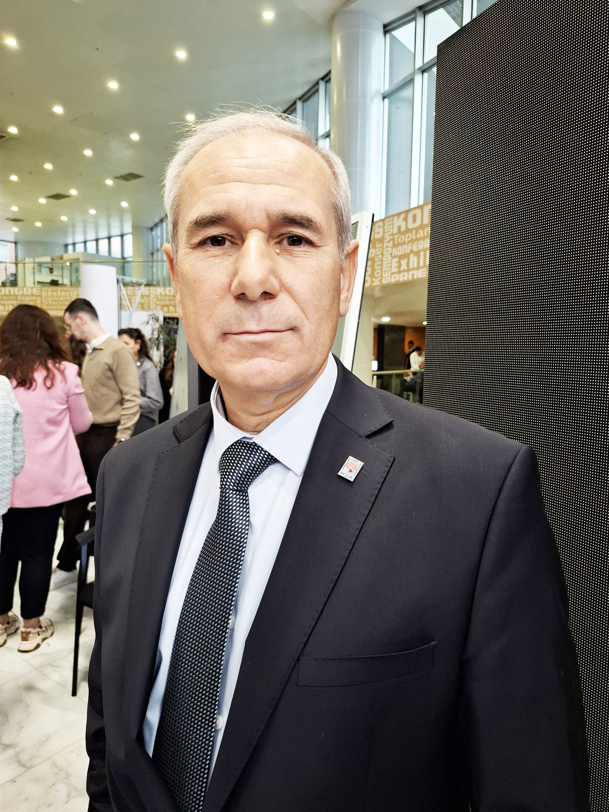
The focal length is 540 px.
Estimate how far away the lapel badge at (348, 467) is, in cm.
51.5
